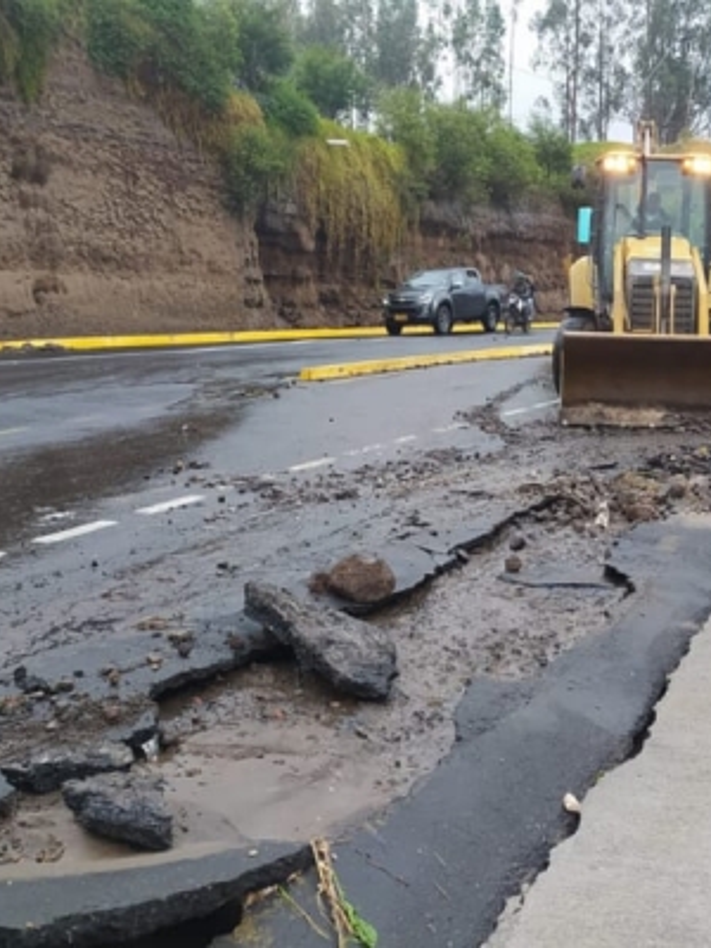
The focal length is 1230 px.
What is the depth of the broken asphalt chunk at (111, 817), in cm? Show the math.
Edge pixels: (62, 792), (174, 824)
Real size ≈ 32.4 cm
Size in pixels = √((174 - 62)² + (824 - 792)²) = 116 px
Depth = focal length · real size / size in pixels = 1230 · 32.4 / 116 = 343.6 cm
